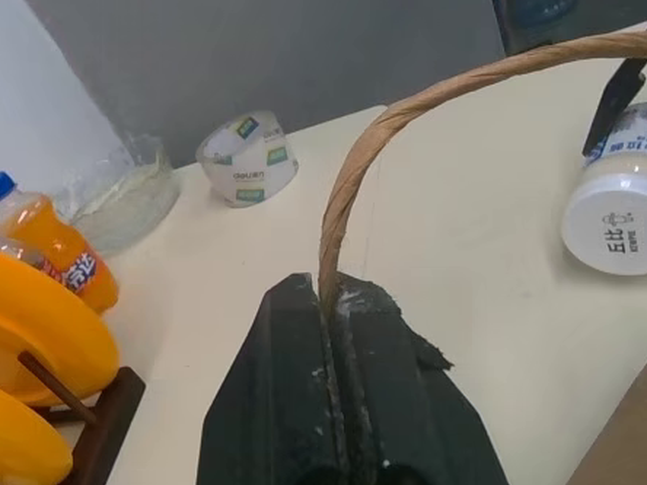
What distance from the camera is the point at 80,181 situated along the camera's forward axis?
701 mm

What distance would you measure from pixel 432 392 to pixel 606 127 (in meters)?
0.323

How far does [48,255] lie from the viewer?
0.457 metres

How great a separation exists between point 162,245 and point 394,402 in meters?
0.533

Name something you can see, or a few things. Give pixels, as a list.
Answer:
- handle (388, 137)

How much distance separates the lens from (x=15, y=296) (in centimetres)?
29.5

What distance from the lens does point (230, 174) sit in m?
0.542

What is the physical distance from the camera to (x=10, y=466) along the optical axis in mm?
282

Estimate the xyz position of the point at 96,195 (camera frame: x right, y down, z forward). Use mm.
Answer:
(-267, -55, 652)

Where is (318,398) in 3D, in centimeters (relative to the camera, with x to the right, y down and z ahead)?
(-0.1, 1.8, 6.5)

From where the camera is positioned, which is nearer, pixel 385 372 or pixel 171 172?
pixel 385 372

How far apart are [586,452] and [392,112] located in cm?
23.4

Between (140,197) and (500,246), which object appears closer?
(500,246)

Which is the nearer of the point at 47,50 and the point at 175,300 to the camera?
the point at 175,300

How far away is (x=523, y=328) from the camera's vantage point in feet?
1.081

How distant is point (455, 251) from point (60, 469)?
0.921ft

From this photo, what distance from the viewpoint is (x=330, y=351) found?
7.5cm

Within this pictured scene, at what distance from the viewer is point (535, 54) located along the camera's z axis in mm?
85
